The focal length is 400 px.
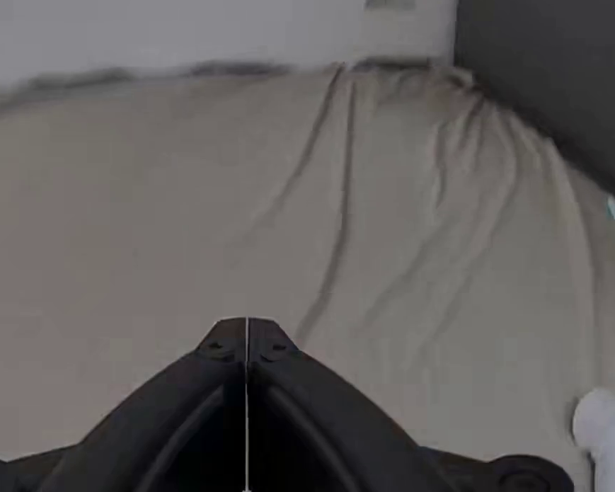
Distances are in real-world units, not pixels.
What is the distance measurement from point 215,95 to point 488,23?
2.753ft

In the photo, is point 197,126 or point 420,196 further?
point 197,126

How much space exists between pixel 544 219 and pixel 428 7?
92.9cm

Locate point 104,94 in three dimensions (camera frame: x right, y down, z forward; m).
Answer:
(-0.591, -0.428, 1.007)

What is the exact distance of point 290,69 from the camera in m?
1.221

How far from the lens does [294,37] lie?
1.174 metres

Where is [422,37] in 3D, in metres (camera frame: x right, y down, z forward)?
(0.425, -0.696, 1.239)

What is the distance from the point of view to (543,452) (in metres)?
0.348

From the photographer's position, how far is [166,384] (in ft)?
0.271

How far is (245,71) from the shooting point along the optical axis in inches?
46.54

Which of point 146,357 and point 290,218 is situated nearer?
point 146,357

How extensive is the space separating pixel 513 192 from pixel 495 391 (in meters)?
0.416

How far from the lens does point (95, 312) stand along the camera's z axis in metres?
0.456

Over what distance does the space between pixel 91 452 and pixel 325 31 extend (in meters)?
1.336

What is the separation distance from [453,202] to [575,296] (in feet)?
0.856

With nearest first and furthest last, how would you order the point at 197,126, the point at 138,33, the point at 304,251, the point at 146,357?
1. the point at 146,357
2. the point at 304,251
3. the point at 197,126
4. the point at 138,33

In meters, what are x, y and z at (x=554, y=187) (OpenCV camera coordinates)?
(0.489, -0.088, 0.702)

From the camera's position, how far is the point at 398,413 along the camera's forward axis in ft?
1.291

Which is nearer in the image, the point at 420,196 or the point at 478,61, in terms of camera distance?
the point at 420,196

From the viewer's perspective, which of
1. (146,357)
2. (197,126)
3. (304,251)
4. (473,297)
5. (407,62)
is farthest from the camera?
(407,62)

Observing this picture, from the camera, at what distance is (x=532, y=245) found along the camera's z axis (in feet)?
1.918

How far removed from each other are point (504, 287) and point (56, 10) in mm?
1400

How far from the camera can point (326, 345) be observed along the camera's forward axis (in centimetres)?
45.7
